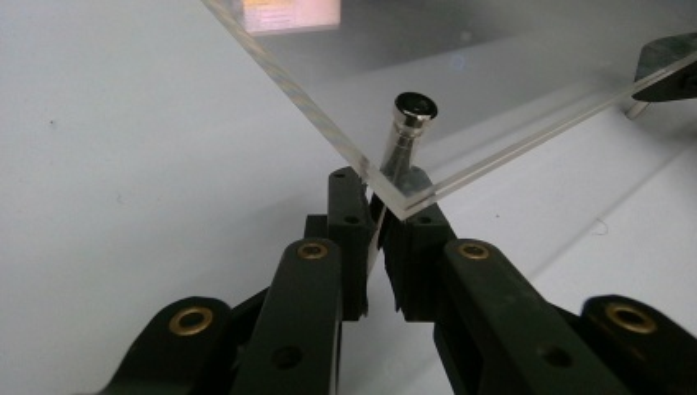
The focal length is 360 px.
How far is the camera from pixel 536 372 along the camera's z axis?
0.146ft

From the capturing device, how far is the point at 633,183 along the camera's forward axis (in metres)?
0.184

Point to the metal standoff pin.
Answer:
(403, 140)

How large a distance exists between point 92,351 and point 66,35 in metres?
0.118

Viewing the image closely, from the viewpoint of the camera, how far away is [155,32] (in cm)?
14.8

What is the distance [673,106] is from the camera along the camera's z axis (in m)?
0.241

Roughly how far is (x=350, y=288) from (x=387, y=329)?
42mm

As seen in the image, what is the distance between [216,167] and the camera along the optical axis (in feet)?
0.406

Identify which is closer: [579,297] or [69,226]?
[69,226]

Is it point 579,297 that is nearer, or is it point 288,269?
point 288,269

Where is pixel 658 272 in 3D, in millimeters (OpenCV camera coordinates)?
(136, 33, 156)

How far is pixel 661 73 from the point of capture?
0.575ft

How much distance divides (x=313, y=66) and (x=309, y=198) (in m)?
0.068

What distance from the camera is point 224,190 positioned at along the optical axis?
4.74 inches

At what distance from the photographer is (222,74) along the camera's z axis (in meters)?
0.146

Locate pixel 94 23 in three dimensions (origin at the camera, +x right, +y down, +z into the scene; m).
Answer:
(-0.101, -0.069, 0.141)

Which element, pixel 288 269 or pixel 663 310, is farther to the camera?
pixel 663 310
